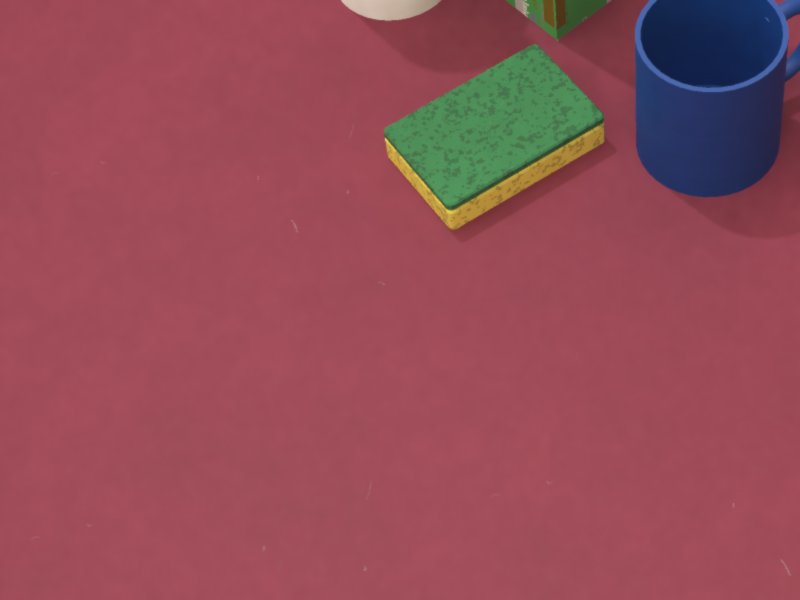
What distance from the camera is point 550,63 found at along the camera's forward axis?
1215 mm

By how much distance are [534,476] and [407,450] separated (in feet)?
0.227

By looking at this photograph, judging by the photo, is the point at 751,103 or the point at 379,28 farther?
the point at 379,28

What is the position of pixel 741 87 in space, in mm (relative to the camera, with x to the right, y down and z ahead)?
(180, -112, 1105)

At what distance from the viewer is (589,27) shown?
126.0cm

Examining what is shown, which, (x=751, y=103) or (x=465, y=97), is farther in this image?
(x=465, y=97)

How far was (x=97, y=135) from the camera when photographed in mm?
1251

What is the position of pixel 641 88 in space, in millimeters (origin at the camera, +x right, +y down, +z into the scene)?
(132, -116, 1144)

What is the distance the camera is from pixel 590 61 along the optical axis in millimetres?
1245

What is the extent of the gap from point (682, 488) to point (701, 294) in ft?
0.399

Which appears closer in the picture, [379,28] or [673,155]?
[673,155]

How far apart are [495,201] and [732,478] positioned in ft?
0.713

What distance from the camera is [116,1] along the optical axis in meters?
1.311

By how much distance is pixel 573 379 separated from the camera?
3.682 feet

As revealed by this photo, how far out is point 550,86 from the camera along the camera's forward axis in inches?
47.46

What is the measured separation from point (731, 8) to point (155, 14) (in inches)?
14.33

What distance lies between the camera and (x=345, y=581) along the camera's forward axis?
106.8 cm
